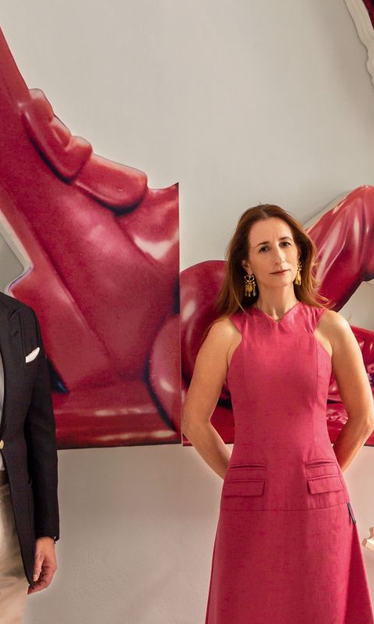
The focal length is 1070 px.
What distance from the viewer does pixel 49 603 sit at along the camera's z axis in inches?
122

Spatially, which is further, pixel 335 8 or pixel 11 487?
pixel 335 8

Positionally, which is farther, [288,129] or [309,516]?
[288,129]

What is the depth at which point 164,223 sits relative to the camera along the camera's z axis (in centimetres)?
311

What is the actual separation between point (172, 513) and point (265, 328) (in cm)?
71

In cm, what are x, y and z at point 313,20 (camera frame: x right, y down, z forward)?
(39, -89, 330)

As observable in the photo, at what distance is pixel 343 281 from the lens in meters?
3.26

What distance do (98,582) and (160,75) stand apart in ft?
4.91

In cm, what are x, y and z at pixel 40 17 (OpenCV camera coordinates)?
(-42, -84, 308)

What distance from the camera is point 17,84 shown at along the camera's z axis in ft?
9.90

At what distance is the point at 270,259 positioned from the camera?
111 inches

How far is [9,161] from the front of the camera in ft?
9.85

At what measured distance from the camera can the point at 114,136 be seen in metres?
3.13

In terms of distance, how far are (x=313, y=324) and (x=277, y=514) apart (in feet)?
1.67

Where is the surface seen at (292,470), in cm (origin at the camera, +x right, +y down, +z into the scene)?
(27, 41, 274)

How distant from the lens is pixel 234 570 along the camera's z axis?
274 centimetres

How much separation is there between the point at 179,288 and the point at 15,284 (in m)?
0.47

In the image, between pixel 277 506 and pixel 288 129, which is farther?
pixel 288 129

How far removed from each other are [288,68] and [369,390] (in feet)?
3.44

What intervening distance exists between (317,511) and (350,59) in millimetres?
1438

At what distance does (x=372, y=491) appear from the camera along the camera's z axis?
3.36 meters
